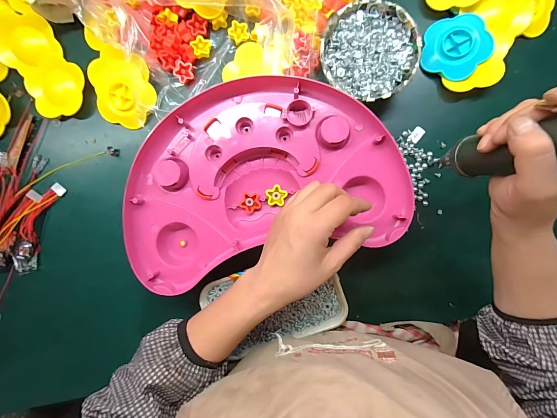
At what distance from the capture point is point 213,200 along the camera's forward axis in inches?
13.79

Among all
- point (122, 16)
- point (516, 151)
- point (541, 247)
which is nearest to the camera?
point (516, 151)

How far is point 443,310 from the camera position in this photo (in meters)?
0.38

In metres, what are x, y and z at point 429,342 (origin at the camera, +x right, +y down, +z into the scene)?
(0.201, 0.178, 0.378)

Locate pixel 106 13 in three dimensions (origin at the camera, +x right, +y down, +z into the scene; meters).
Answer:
(-0.216, -0.245, 0.354)

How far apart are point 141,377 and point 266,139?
0.927 ft

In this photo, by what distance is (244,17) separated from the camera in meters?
0.37

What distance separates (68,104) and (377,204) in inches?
17.00

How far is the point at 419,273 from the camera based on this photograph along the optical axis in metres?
0.38

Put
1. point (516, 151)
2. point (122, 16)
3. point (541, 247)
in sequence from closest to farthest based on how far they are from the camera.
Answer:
point (516, 151) < point (541, 247) < point (122, 16)

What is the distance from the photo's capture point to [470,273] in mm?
363

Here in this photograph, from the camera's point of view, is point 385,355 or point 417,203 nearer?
point 385,355

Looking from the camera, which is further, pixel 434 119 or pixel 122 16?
pixel 434 119

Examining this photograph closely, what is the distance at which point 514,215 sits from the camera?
0.24 meters

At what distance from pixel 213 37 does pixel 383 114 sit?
250 mm

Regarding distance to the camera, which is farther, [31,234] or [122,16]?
[31,234]

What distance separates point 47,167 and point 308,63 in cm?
38.6

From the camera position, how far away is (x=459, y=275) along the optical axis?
1.211 ft

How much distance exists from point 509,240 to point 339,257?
155mm

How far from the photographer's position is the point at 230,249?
347 mm

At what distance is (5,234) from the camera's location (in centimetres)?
39.2

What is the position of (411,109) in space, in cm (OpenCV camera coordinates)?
(17.5, -13.1, 37.2)

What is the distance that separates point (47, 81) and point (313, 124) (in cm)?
36.3
